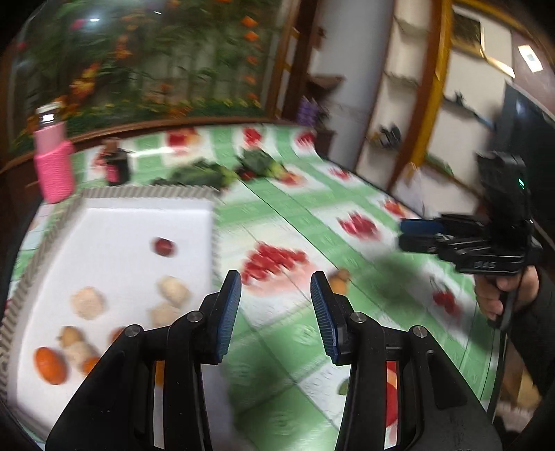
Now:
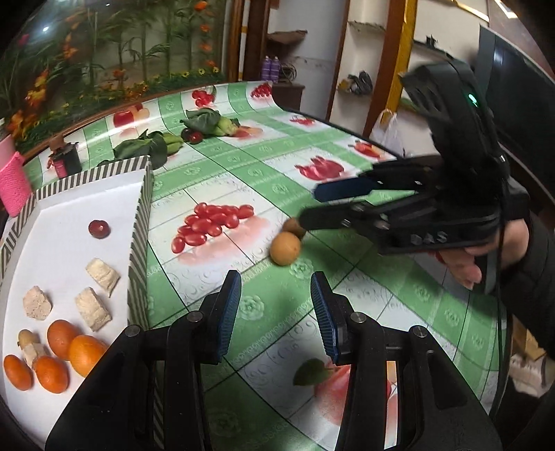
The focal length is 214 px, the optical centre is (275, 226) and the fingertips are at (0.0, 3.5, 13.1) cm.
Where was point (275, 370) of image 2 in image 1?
[325, 383]
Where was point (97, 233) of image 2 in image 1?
[162, 250]
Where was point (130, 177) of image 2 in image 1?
[192, 203]
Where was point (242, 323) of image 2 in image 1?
[299, 346]
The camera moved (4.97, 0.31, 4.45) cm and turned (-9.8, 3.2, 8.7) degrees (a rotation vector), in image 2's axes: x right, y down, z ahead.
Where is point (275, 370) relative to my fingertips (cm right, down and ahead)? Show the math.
Match in image 1: (325, 383)
Lens distortion: too large to triangulate
Depth ≈ 11.7 cm
Right of the camera ≈ 0.1 cm
Down from the camera ≈ 9.4 cm
Offset = (right, down, depth) − fingertips = (0.1, 9.4, 11.7) − (0.0, 3.5, 13.1) = (0.1, 5.9, -1.4) cm
Between the fingers? no
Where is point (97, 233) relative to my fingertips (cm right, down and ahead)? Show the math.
Match in image 1: (162, 250)
Lens distortion: too large to triangulate
Depth ≈ 16.5 cm
Right of the camera ≈ -18.3 cm
Down from the camera ≈ 0.7 cm
Offset = (right, down, depth) − fingertips = (-18.3, 0.7, 16.5) − (0.0, 3.5, 13.1) = (-18.3, -2.8, 3.4) cm
Between the fingers? no
